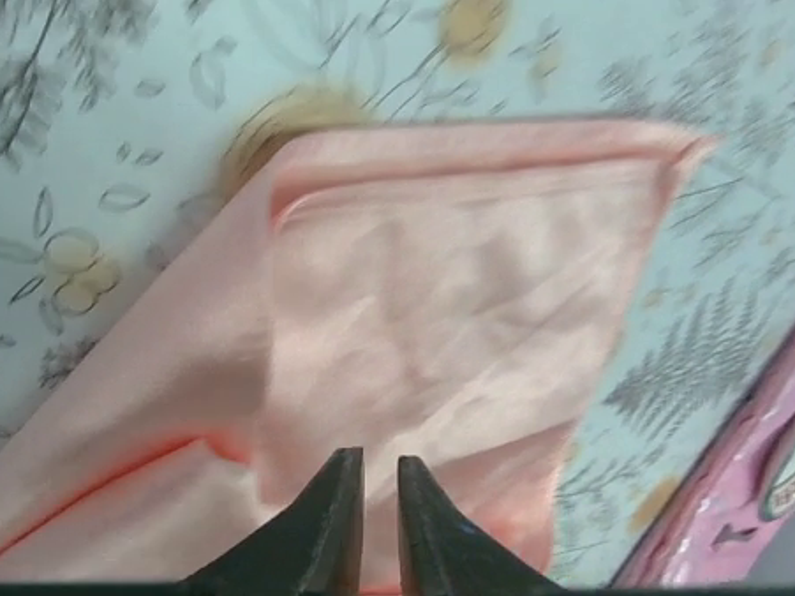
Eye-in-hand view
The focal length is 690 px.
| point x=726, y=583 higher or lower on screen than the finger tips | lower |
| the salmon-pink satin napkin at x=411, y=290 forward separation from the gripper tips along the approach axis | 2.5 in |
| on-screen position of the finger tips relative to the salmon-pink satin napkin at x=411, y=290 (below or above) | below |
